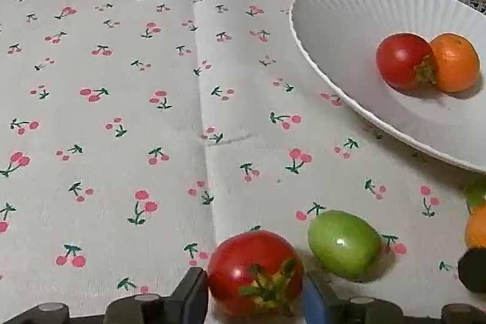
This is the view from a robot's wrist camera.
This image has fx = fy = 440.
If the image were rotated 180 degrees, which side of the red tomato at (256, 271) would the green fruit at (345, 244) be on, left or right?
left
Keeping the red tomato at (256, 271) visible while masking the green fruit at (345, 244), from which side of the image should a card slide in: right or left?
right
